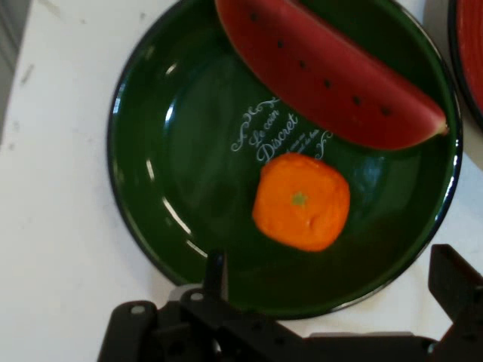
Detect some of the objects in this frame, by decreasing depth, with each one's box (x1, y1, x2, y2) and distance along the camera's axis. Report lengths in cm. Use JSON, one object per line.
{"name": "green plate", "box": [108, 0, 463, 319], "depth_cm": 33.0}
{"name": "red watermelon slice", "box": [215, 0, 448, 150], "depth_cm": 26.0}

